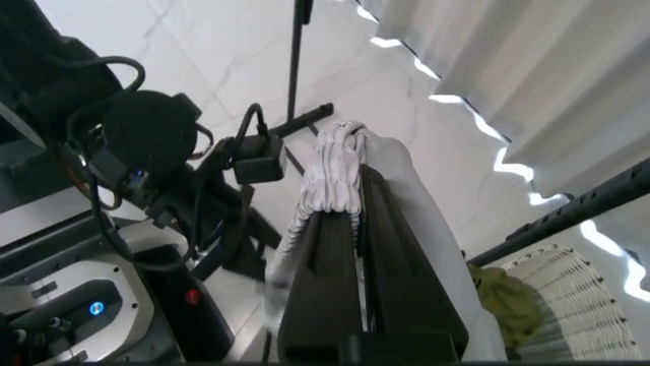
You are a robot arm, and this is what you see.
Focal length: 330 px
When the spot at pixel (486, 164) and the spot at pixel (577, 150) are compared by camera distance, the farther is the spot at pixel (486, 164).
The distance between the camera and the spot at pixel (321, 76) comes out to 1.4 m.
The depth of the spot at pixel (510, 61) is 1.1 m.
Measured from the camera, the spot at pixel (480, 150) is 1.3 m away.
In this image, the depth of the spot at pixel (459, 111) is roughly 1.4 m.
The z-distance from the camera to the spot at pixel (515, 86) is 1.1 m.
